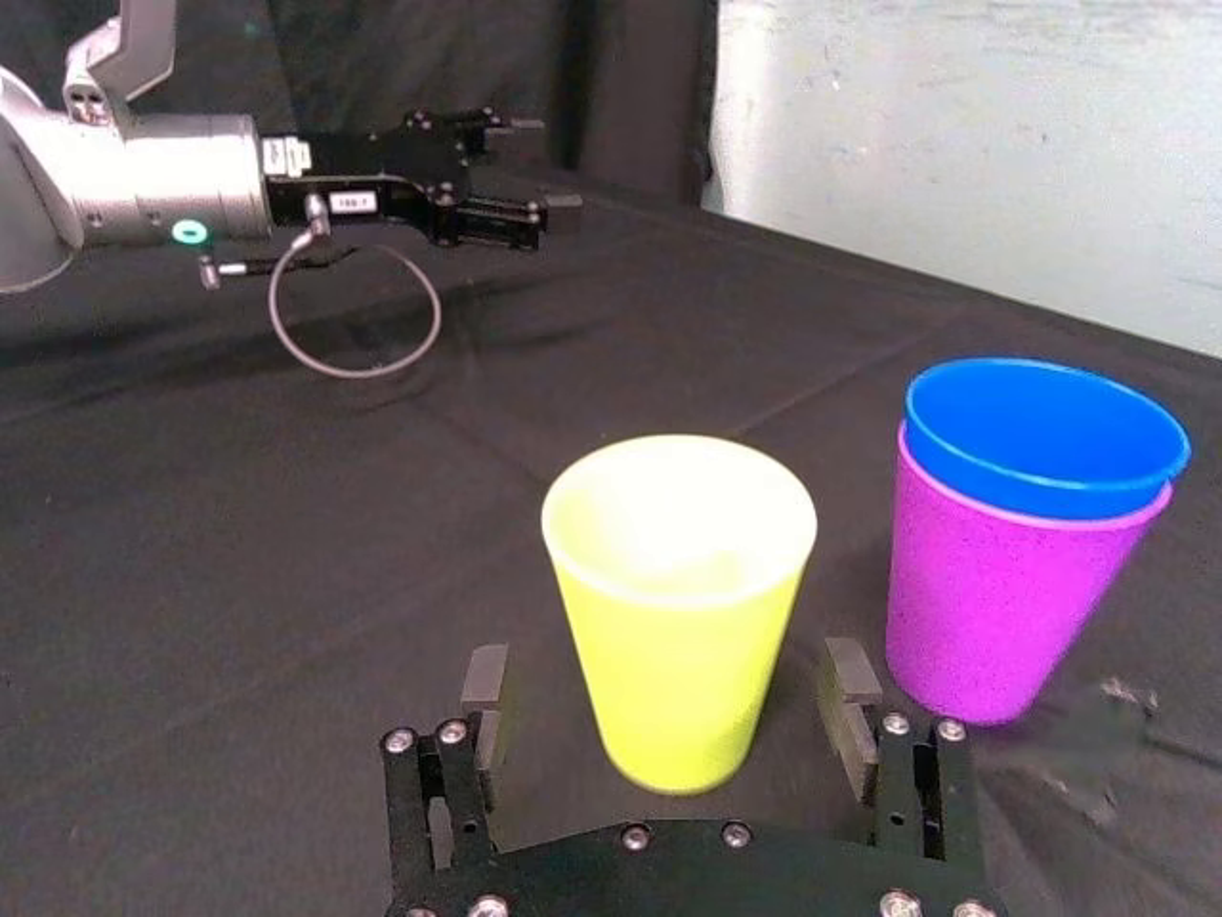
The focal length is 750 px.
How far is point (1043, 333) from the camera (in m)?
0.44
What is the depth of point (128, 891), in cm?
18.9
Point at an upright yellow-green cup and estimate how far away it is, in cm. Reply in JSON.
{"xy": [678, 612], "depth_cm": 15.1}
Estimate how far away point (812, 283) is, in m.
0.52
